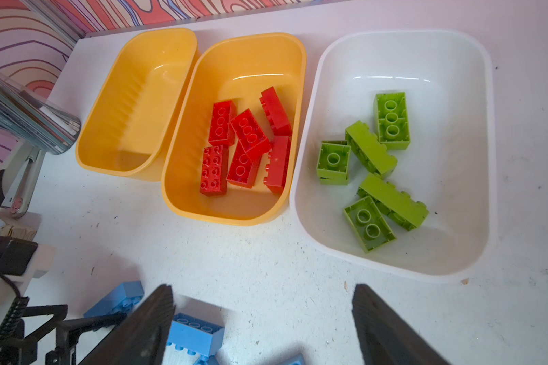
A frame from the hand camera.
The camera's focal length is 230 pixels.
### to reach the white tray located at (442, 140) do the jaws go right? (yes/no)
Yes

### How far ahead of your fingertips is the white tray located at (442, 140), counting only the way the gripper faces? No need to be exact.
0.19m

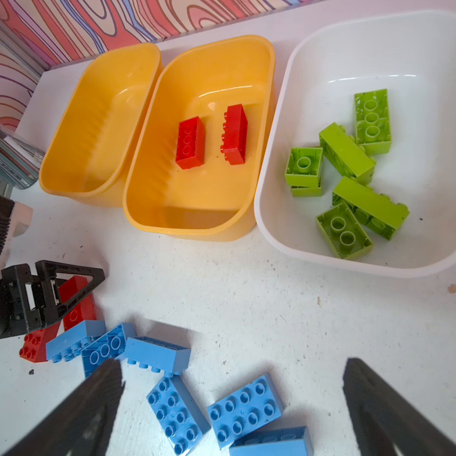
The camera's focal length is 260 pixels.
### to reach the white plastic tray located at (432, 118) do the jaws go right? (yes/no)
Yes

### How far ahead of your fingertips is the lime green bricks located at (349, 158), counting only the way the gripper faces? No need to be exact.
0.19m

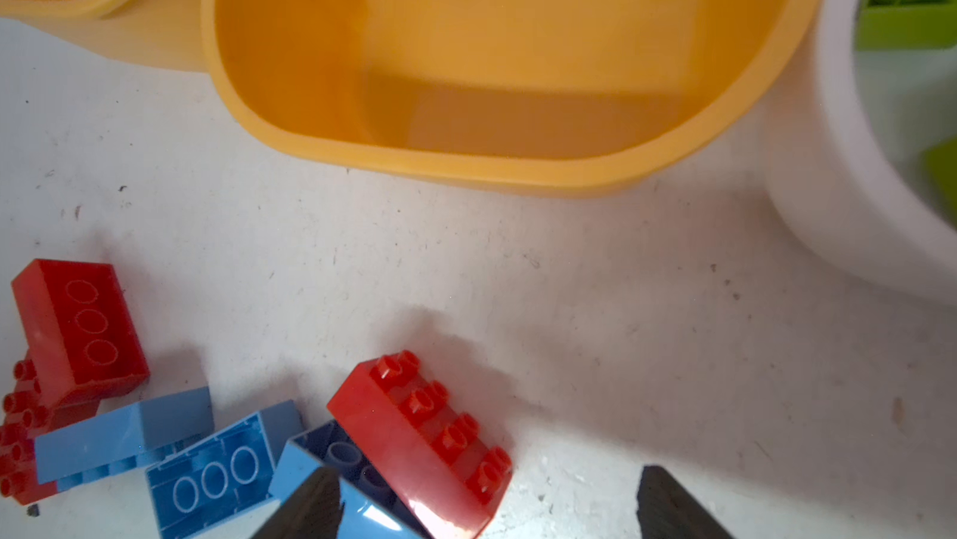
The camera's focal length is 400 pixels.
### to reach the light blue brick located at (380, 529) do the jaws go right? (yes/no)
No

### How far ahead of your fingertips is the light blue brick located at (380, 529), counting only the way the gripper faces? No need to be exact.
0.02m

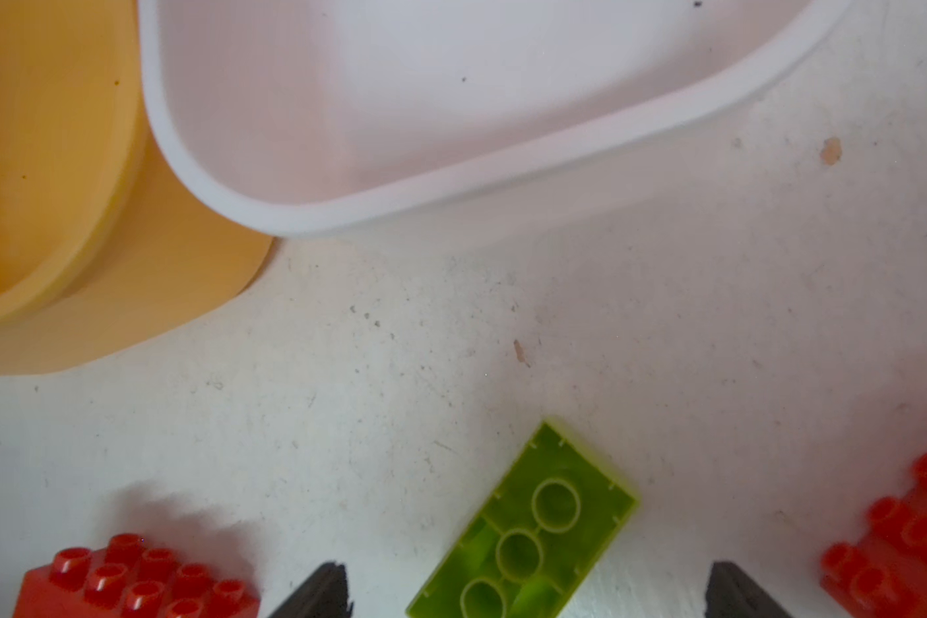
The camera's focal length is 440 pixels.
### How far ahead of your fingertips is the upturned lime green brick located at (550, 507), counting only the way the gripper faces? No need to be exact.
0.03m

